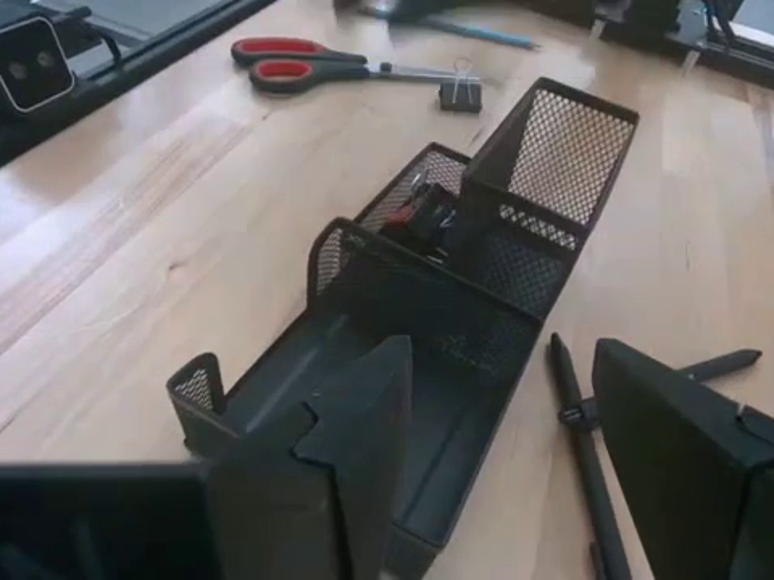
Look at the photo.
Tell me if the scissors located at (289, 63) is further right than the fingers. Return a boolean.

false

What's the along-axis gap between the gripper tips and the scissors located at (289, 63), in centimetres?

~32.7 cm

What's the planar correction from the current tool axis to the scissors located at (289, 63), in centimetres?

left: 13.4 cm; up: 7.8 cm

